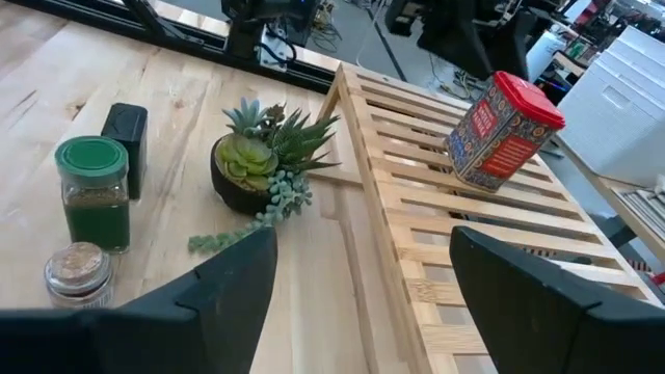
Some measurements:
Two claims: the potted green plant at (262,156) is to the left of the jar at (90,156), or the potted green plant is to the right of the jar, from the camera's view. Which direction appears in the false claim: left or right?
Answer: left
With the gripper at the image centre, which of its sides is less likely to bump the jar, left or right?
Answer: right
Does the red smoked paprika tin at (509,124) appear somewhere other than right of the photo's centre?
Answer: no
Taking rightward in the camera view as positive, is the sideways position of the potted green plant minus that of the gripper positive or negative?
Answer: negative
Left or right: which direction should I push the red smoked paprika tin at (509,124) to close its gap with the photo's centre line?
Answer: left
